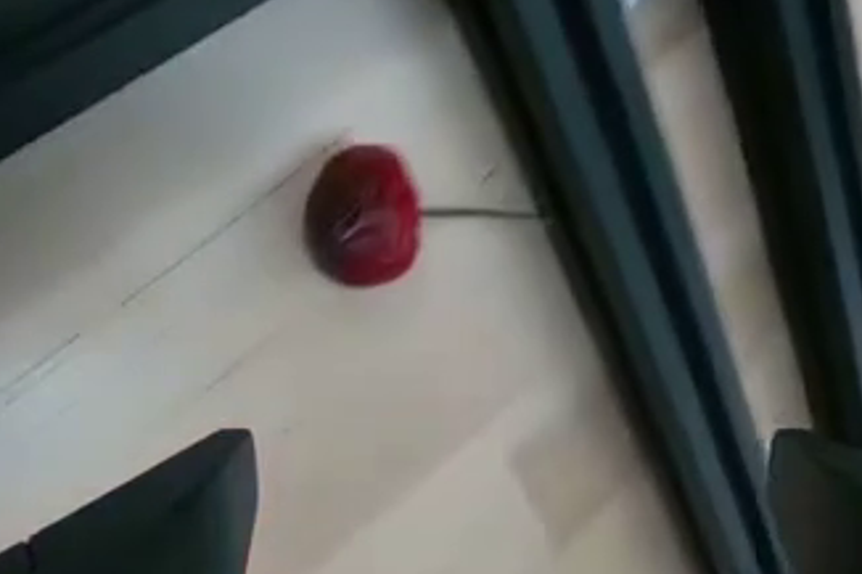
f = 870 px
With respect to the fingers, the small red cherry is located on the left.
The axial distance from the jaws to the small red cherry is 3.5 cm.
